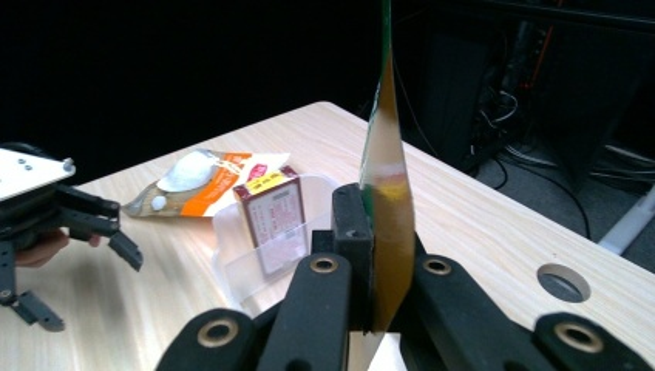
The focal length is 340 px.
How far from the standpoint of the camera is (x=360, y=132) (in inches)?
24.79

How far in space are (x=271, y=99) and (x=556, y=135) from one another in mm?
1271

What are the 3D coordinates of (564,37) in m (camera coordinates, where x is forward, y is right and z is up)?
(1.428, 1.018, 0.632)

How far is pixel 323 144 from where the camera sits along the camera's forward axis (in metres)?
0.600

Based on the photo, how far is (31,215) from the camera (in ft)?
0.952

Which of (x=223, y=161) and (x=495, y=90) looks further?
(x=495, y=90)

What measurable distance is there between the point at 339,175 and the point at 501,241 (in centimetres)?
24.2

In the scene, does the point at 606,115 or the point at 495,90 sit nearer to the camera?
the point at 606,115

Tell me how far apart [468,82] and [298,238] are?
121.5 centimetres

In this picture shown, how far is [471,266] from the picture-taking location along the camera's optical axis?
1.246 ft

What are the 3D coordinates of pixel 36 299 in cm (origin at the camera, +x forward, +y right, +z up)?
(26.3, -22.9, -9.0)

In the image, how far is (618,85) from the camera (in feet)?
3.741

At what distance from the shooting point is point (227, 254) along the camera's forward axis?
0.355 metres

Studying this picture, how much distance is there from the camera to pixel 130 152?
34.56 inches

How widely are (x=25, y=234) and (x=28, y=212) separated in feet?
0.061

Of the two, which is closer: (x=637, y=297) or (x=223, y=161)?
(x=637, y=297)

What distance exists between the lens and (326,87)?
1286 millimetres

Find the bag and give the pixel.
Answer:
(386, 209)
